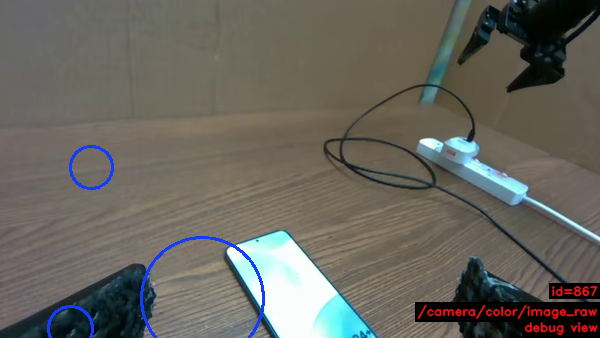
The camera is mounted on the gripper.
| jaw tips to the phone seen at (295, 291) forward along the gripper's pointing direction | 14.8 centimeters |
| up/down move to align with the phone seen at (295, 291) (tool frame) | 16.2 centimeters down |
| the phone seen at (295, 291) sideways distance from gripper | 1.3 centimeters to the left |
